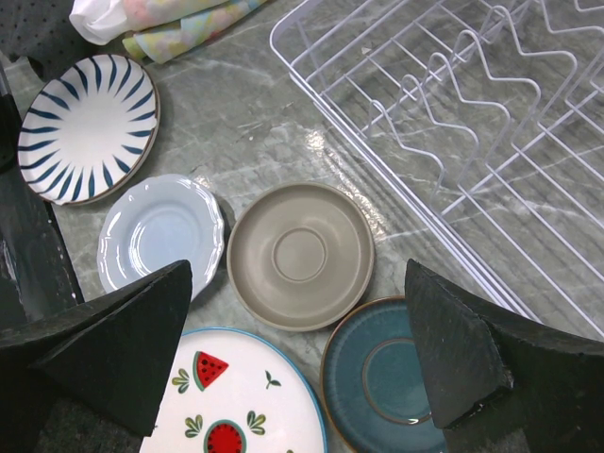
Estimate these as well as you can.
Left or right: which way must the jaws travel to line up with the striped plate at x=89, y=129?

left

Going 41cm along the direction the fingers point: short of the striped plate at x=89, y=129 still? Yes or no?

no

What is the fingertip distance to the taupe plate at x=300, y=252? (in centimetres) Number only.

21.4

